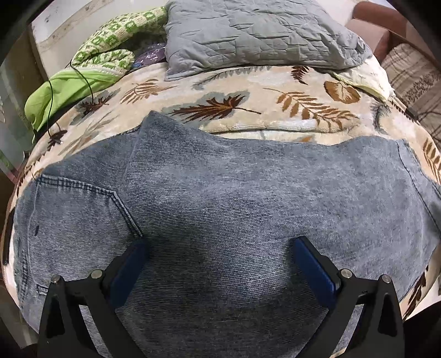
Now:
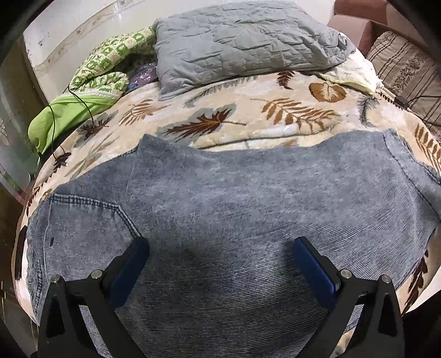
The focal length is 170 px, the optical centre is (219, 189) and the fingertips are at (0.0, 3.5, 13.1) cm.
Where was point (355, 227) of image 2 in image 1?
[373, 237]
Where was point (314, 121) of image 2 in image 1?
[331, 119]
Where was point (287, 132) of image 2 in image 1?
[305, 127]
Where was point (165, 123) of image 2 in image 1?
[171, 104]
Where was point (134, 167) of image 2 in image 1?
[135, 148]
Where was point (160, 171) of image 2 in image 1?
[166, 154]
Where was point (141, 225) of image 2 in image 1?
[141, 218]
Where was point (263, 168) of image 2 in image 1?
[283, 163]
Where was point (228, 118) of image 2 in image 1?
[240, 105]
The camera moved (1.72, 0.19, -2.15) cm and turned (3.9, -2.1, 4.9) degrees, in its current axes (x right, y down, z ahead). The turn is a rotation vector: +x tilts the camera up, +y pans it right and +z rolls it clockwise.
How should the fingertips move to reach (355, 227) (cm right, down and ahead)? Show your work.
In image 1: (373, 237)
Lens distortion: too large to triangulate
Depth ≈ 10.6 cm
Right of the camera ≈ 11.5 cm
Down from the camera ≈ 3.3 cm
From the fingertips = (right, down, depth) − fingertips = (11.5, 3.3, 10.6) − (0.0, 3.5, 13.1) = (11.5, -0.2, -2.5) cm
Would the fingertips close on that exact spot? no
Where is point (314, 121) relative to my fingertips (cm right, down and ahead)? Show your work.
In image 1: (331, 119)
Lens distortion: too large to triangulate
Depth ≈ 21.4 cm
Right of the camera ≈ 14.5 cm
Down from the camera ≈ -10.4 cm
From the fingertips = (right, down, depth) − fingertips = (14.5, -10.4, 21.4) − (0.0, 3.5, 13.1) = (14.5, -13.9, 8.3) cm
Would the fingertips close on that exact spot? no
